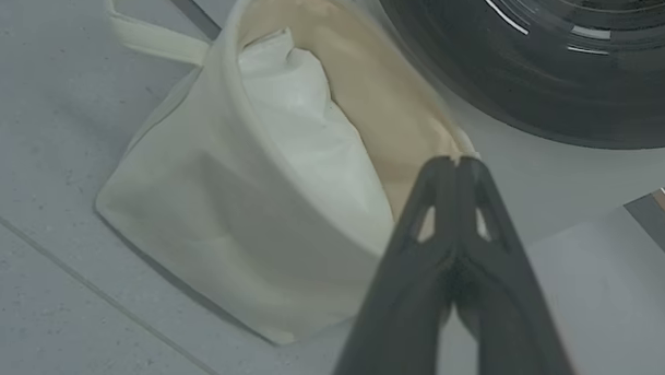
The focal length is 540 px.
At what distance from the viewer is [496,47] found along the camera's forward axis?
501 millimetres

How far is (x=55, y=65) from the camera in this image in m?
0.59

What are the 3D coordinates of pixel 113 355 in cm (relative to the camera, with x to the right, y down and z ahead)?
(-17.8, 13.8, 52.4)

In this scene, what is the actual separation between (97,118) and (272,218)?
262 mm

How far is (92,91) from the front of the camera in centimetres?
60.2

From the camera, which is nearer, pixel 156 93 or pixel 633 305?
pixel 156 93

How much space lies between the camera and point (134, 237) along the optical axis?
53.4cm

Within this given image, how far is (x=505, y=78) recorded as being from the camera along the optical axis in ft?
1.68

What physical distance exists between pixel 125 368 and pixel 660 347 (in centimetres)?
105.7

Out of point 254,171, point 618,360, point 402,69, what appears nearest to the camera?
point 254,171

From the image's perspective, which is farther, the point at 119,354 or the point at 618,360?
the point at 618,360

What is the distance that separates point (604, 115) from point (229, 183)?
1.143 feet

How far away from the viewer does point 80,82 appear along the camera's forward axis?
59.9 cm

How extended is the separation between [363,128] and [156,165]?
10.21 inches

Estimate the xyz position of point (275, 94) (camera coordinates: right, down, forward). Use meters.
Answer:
(-0.061, -0.101, 0.602)

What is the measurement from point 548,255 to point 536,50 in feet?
1.91

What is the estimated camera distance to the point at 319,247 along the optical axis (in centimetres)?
43.9

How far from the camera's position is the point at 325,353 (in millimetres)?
628

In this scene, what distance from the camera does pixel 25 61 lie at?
0.58 m

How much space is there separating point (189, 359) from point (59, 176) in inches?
8.00

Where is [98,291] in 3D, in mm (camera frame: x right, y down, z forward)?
(-197, 86, 537)

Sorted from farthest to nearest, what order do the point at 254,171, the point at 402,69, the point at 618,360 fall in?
the point at 618,360 → the point at 402,69 → the point at 254,171
